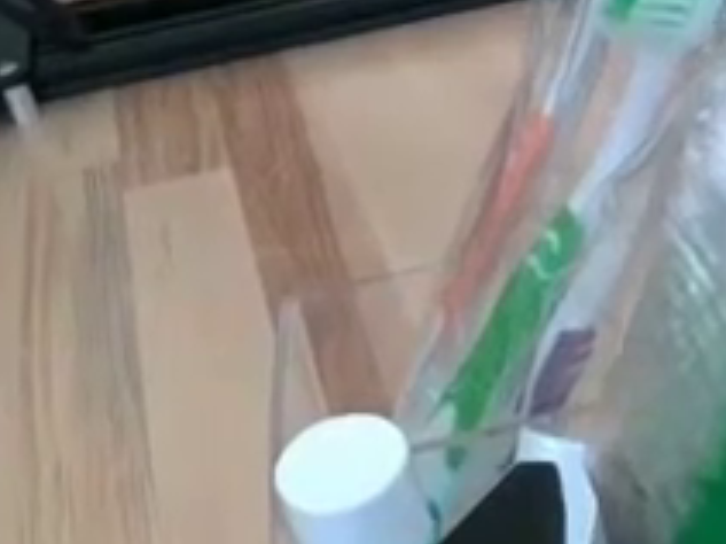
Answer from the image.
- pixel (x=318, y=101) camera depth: 0.52 meters.
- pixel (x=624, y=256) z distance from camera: 0.18 meters.
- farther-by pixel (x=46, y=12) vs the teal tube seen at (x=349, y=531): 0.38 meters.
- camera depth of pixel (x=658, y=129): 0.17 meters.
